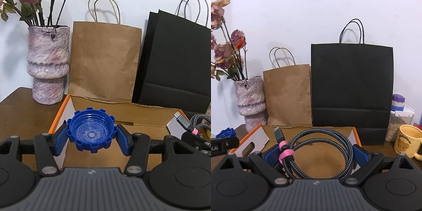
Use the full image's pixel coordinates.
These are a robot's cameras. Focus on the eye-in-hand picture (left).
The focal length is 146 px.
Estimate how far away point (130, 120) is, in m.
0.404
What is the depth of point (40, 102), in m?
0.445
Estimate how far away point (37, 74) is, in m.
0.386
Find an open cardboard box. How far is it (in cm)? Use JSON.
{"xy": [142, 112], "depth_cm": 38.8}
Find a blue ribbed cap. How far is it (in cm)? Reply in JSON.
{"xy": [91, 132], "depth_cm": 14.9}
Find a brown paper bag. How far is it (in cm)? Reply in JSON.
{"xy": [103, 61], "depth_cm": 41.3}
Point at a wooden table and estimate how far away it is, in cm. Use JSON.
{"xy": [15, 116], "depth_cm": 37.5}
